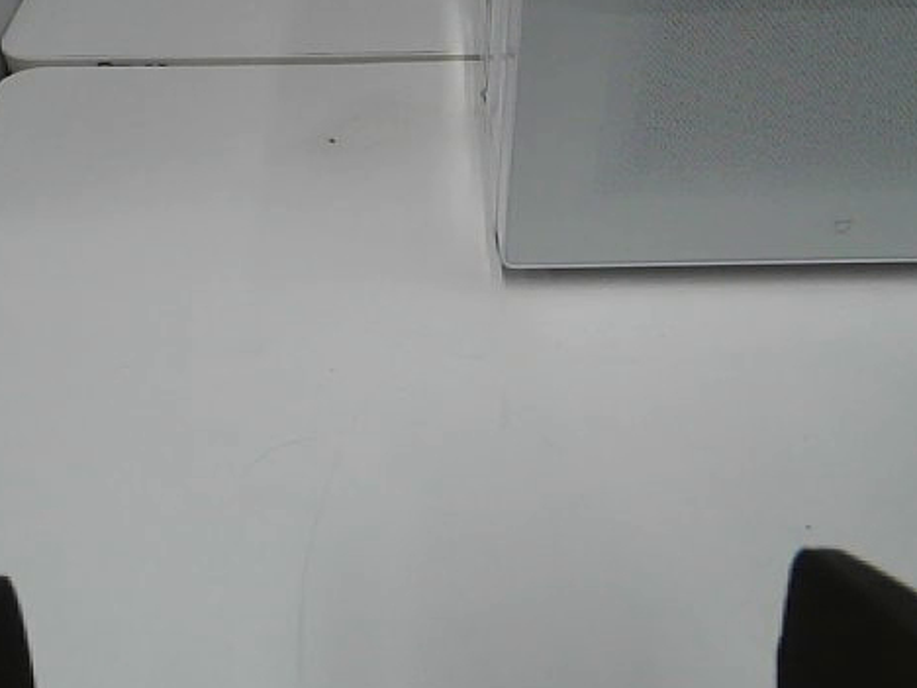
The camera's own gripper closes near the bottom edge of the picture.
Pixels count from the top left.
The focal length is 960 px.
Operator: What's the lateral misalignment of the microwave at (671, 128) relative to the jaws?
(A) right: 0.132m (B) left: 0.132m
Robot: A
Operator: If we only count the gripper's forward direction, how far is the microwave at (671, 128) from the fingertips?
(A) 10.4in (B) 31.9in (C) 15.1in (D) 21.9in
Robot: C
